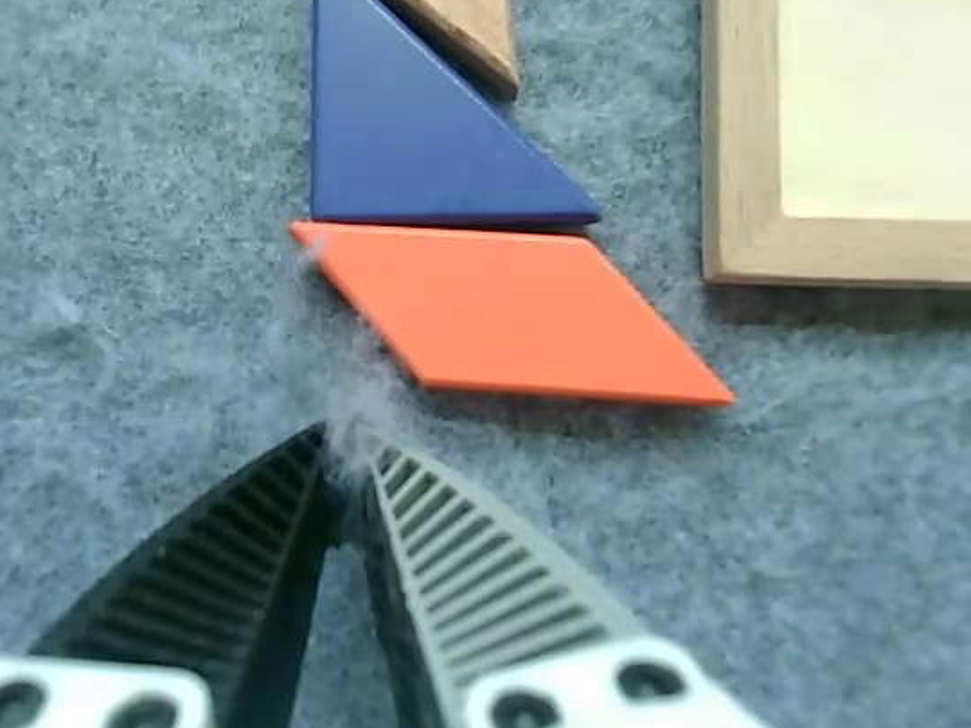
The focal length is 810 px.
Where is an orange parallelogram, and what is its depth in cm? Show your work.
Pixel: (513, 317)
Endpoints: (506, 393), (518, 233)
Apparent size = sqrt((518 - 506)^2 + (393 - 233)^2) = 160 px
Real size ≈ 2.5 cm
Depth = focal length * real size / apparent size = 810 * 2.5 / 160 = 12.7 cm
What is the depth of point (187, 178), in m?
0.140
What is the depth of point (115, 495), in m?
0.134
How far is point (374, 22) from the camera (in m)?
0.133
